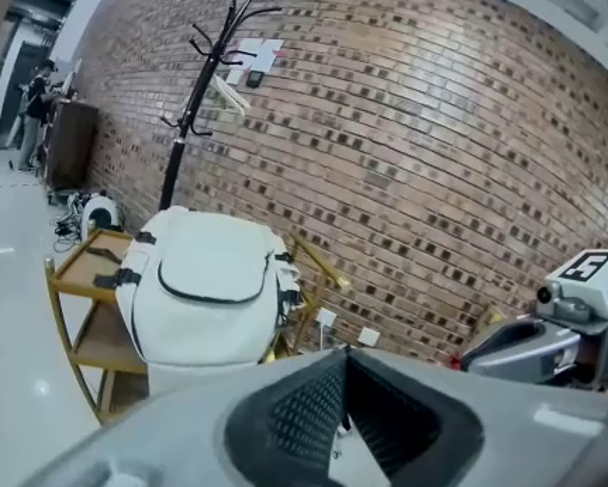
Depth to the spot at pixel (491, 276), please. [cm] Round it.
74 cm.
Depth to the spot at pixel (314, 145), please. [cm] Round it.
96 cm.
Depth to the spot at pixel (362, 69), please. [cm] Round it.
82 cm.
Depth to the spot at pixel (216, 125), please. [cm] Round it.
115 cm.
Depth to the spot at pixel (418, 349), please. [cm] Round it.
91 cm.
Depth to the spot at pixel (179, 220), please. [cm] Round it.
55 cm.
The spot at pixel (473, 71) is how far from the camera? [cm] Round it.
63 cm.
